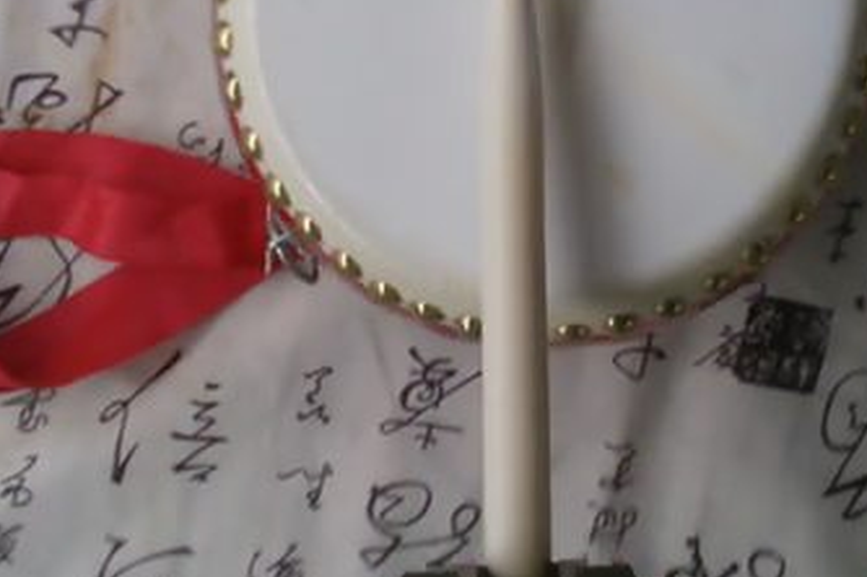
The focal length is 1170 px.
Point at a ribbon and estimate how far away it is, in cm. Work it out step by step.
Location: (157, 211)
Edge pixels: (54, 133), (54, 385)
Size in pixels = 385 − 133 = 252 px
True size ≈ 8.3 cm
Distance = focal length × true size / size in pixels = 1170 × 8.3 / 252 = 38.5 cm
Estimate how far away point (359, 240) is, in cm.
28.6
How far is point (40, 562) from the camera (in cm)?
41.2
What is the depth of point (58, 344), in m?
0.40
